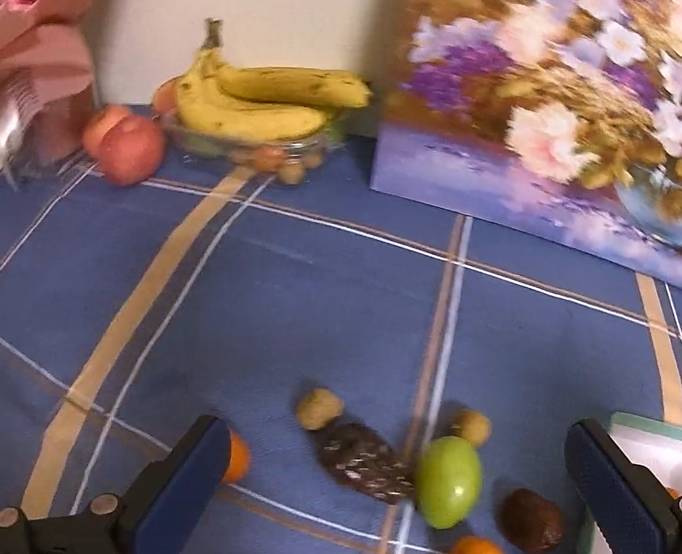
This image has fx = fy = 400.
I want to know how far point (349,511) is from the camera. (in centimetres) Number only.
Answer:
19.9
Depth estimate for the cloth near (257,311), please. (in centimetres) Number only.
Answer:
28.5
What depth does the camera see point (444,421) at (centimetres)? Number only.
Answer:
23.6
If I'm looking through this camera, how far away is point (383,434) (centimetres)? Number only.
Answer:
23.0
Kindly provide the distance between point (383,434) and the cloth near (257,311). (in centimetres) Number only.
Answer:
12.3
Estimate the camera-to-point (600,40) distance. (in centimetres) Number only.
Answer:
23.7
